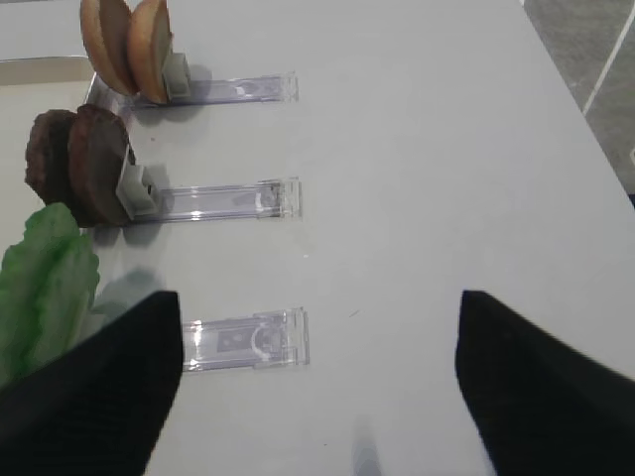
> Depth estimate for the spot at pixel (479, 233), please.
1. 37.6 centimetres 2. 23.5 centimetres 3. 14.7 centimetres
1
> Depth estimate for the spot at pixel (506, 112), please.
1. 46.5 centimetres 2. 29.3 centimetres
1
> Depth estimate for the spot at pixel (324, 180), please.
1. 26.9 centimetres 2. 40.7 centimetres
2
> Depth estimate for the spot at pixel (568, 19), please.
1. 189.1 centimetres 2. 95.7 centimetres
1
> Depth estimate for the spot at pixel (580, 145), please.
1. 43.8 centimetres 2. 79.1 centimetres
1
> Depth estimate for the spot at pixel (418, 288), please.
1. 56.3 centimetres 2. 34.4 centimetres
2
